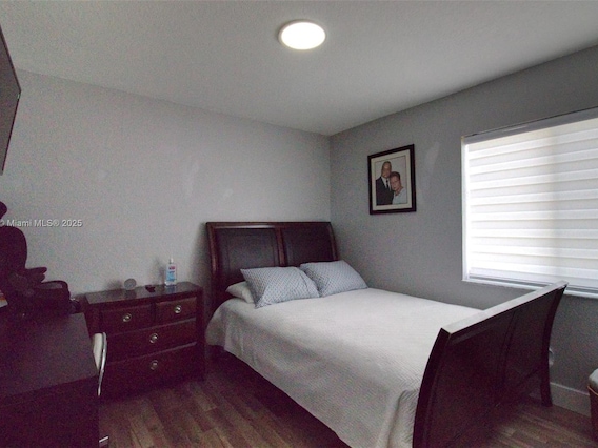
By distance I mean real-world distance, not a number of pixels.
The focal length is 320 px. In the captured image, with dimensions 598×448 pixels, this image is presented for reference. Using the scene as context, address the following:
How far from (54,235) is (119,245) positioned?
449mm

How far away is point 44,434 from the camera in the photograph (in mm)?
890

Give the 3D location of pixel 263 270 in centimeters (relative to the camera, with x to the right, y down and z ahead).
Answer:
(-33, 43, 287)

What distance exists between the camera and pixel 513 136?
2.52 m

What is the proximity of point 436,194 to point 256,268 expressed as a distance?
1.80 m

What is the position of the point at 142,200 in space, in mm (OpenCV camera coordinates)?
(-1357, -204, 2665)

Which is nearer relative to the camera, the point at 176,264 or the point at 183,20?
the point at 183,20

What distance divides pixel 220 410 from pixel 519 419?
6.54ft

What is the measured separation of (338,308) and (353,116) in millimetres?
1986

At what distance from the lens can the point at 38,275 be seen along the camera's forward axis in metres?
1.98

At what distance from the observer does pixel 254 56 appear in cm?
208

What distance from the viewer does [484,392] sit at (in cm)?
166

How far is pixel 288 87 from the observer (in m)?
2.59

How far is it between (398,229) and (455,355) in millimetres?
1950

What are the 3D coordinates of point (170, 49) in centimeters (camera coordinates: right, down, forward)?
(-83, -111, 198)

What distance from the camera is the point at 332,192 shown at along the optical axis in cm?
403

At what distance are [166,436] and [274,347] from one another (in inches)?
32.4

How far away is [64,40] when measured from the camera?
1.85 metres

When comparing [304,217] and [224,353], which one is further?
[304,217]

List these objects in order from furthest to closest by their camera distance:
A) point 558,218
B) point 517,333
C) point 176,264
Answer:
1. point 176,264
2. point 558,218
3. point 517,333

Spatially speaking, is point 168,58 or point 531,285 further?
point 531,285

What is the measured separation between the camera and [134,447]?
1.78 metres

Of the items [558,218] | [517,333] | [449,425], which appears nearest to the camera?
[449,425]
